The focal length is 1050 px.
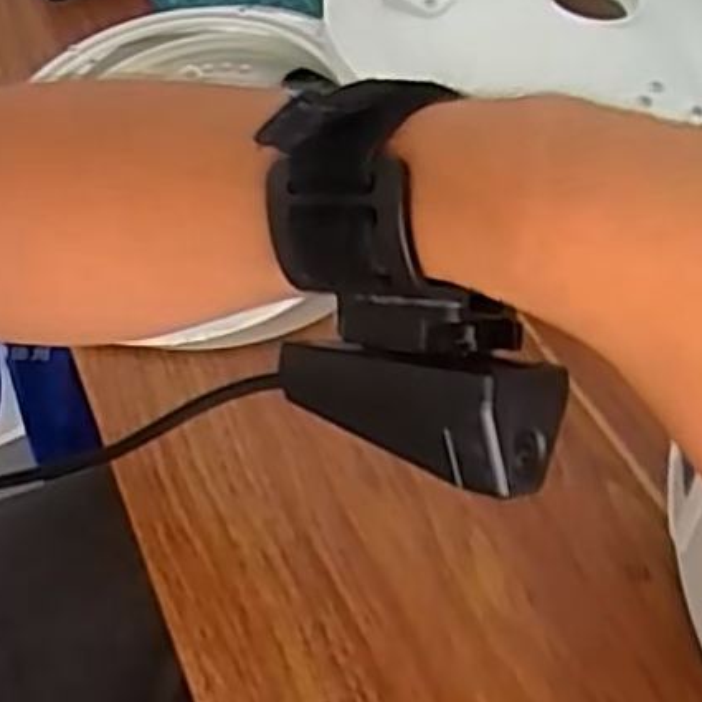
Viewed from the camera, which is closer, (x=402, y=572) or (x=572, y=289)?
(x=572, y=289)

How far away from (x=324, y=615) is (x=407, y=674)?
0.109 ft

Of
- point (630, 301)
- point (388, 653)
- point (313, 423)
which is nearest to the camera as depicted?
point (630, 301)

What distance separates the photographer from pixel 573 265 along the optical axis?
0.20 m

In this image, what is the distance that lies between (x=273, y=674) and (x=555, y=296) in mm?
203

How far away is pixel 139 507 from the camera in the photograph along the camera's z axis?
0.40 meters

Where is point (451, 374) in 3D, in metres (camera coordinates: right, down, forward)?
(0.022, 0.004, 0.241)

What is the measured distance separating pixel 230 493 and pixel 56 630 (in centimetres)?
21.1

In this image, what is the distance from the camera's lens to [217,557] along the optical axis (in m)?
0.39

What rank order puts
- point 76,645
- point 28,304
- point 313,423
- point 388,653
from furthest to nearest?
1. point 76,645
2. point 313,423
3. point 388,653
4. point 28,304

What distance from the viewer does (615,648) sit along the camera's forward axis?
36.6 cm

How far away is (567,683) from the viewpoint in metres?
0.36

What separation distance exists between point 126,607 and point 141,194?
0.35 m

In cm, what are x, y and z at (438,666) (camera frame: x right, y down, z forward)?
(2.7, 10.0, 36.3)

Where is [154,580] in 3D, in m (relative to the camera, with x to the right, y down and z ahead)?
(-0.070, 0.079, 0.383)

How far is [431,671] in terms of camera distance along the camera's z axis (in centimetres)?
36.3

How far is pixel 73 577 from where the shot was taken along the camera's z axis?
573mm

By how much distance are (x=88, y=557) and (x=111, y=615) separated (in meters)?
0.03

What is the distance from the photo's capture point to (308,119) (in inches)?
8.48

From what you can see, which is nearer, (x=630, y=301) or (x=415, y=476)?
(x=630, y=301)

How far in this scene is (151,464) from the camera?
1.348 ft

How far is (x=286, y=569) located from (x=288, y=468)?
0.133 feet

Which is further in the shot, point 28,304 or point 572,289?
point 28,304
